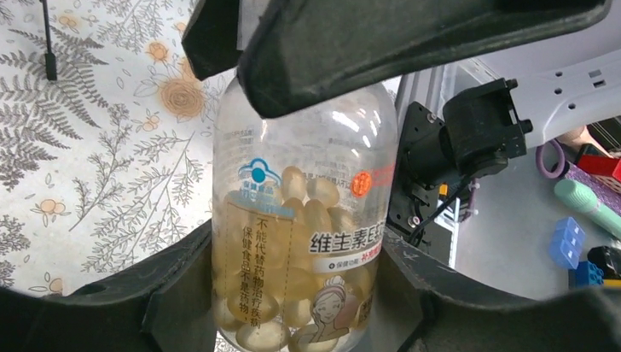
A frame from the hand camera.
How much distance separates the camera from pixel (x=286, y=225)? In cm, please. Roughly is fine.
Approximately 9 cm.

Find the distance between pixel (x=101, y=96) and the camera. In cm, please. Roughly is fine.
Looks like 32 cm.

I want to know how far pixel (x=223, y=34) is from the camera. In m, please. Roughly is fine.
Somewhere near 0.10 m.

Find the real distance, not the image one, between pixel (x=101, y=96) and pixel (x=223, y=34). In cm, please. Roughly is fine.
My estimate is 28 cm.

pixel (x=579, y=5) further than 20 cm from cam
no

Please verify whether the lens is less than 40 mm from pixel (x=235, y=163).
no

